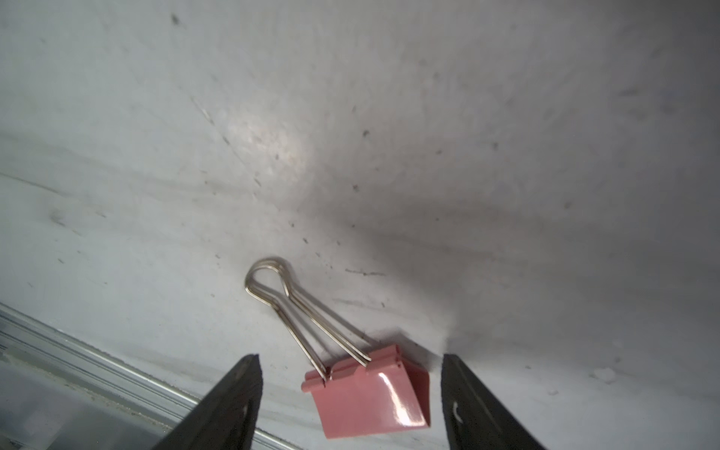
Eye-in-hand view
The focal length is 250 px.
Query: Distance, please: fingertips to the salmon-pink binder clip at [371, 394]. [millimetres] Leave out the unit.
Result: 20
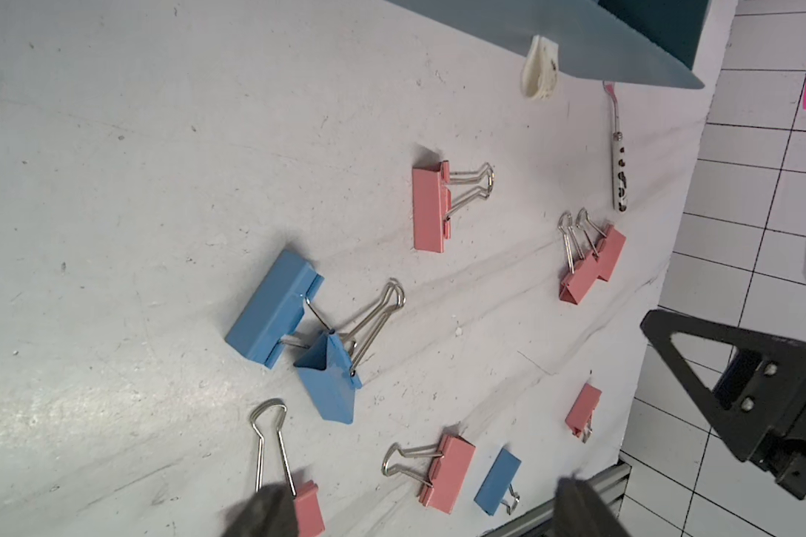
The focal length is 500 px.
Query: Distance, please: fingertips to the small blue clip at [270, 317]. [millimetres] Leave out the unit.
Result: 161
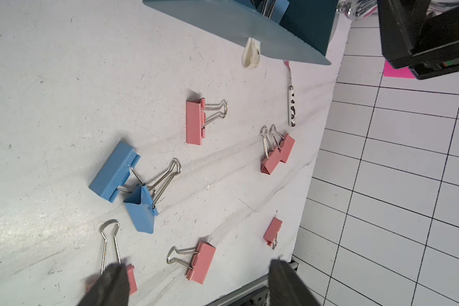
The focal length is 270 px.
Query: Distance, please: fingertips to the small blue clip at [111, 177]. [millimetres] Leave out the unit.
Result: 177
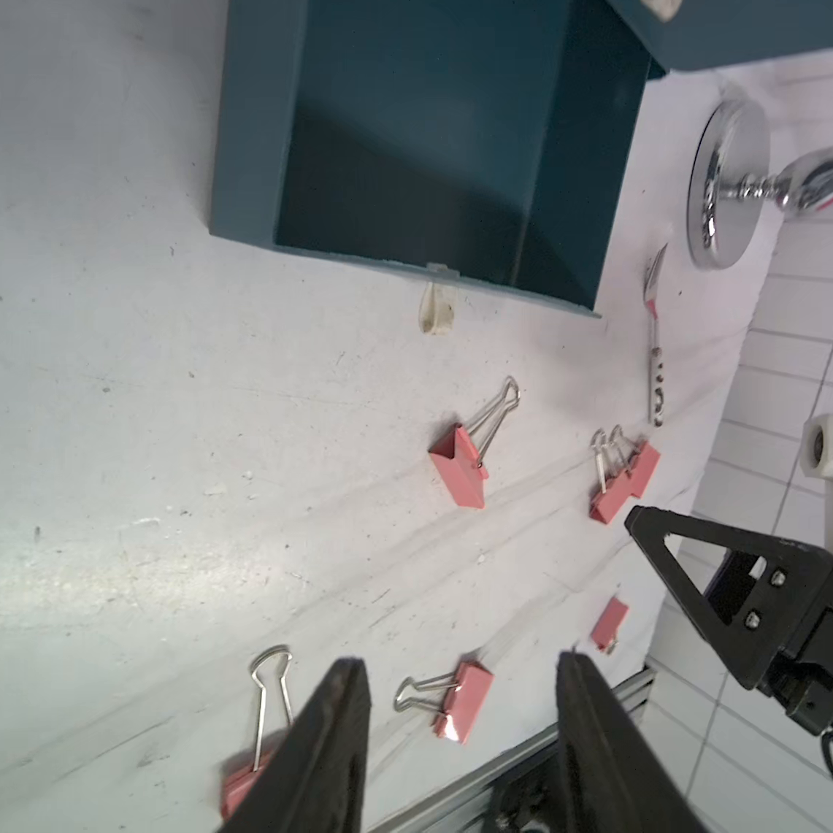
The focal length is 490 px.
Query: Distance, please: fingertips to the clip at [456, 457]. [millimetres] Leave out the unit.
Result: 204
